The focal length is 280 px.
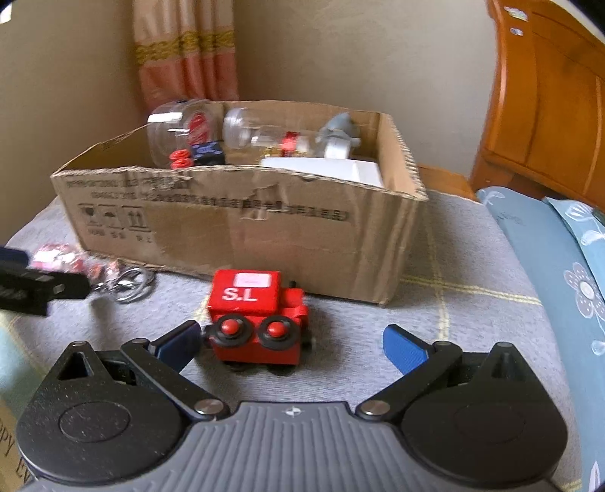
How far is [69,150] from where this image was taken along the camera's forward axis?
1.423ft

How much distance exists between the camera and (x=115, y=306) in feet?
0.528

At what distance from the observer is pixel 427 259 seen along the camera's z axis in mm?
205

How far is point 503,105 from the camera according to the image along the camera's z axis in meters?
0.449

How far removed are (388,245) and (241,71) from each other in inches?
35.17

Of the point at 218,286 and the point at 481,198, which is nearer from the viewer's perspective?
the point at 218,286

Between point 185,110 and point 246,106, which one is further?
point 246,106

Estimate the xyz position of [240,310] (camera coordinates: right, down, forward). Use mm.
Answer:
(-25, 24, 130)

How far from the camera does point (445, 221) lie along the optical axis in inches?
9.79

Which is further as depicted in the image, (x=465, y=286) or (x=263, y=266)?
(x=465, y=286)

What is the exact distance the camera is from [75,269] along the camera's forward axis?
15.9cm

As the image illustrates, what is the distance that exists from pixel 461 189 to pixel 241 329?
13.32 inches

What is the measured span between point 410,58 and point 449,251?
709mm

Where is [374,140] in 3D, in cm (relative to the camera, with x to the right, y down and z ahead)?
(10.3, -15.0, 32.3)

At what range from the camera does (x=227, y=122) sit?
300mm

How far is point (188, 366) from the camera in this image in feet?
0.445

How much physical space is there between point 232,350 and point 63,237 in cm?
23.2
